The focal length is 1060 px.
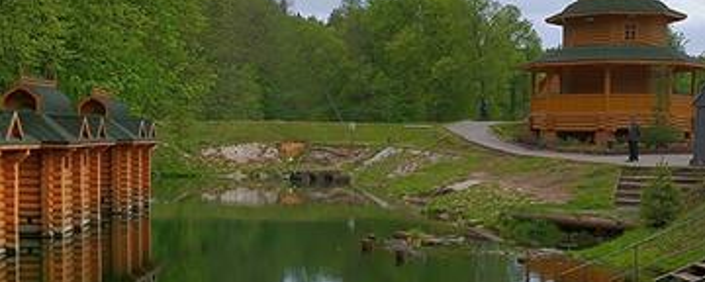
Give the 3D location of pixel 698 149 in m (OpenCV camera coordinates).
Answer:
(10.90, 0.27, 34.24)

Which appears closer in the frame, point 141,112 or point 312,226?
point 312,226

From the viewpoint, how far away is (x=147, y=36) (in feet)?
127

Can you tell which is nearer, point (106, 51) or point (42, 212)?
point (42, 212)

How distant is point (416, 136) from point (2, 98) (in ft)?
113

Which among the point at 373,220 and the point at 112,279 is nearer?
the point at 112,279

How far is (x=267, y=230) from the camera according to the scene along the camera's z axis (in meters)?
35.2

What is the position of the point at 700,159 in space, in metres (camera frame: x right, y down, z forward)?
(10.91, 0.58, 34.09)

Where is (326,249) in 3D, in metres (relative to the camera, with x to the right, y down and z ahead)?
(-0.76, 3.11, 30.27)

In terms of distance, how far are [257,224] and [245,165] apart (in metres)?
27.2

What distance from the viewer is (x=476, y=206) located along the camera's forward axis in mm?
38338

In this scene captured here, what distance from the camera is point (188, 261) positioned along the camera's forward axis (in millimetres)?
28110

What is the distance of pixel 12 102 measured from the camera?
29854 millimetres

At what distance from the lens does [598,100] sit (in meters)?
48.4

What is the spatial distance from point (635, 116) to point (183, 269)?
27474 mm

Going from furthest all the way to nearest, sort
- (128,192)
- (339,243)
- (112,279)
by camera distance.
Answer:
(128,192) > (339,243) > (112,279)

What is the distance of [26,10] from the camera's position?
2917 centimetres

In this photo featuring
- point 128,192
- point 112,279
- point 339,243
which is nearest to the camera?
point 112,279

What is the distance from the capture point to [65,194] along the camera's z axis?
28781 millimetres

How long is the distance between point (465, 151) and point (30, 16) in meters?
27.4

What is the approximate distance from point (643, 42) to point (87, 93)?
2568cm

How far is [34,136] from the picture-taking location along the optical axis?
26.7 m

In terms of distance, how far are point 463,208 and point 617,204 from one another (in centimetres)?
739
